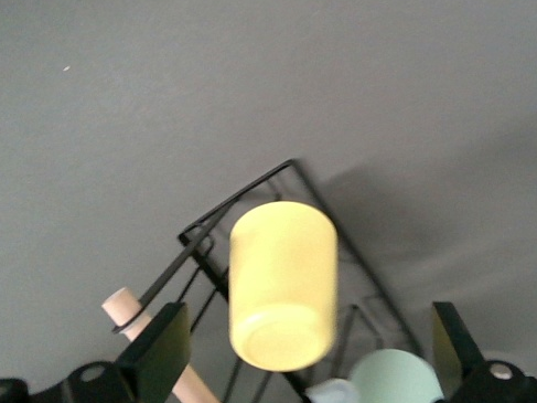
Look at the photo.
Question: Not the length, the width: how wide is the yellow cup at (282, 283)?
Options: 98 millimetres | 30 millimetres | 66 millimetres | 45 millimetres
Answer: 66 millimetres

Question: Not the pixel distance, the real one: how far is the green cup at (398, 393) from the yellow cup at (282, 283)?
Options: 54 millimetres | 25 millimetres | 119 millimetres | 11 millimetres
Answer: 119 millimetres

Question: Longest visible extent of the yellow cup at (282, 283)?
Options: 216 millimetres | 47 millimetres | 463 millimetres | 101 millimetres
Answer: 101 millimetres

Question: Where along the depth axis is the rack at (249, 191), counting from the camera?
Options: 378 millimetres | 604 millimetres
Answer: 378 millimetres

